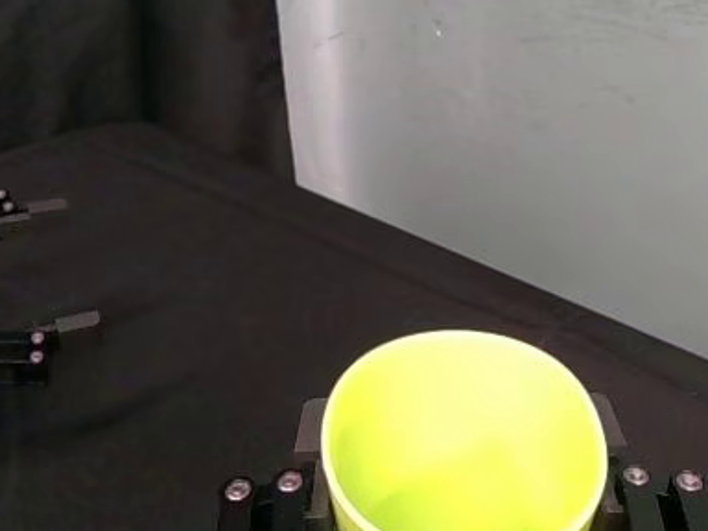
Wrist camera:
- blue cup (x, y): Not in frame.
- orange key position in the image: Not in frame.
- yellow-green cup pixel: (460, 456)
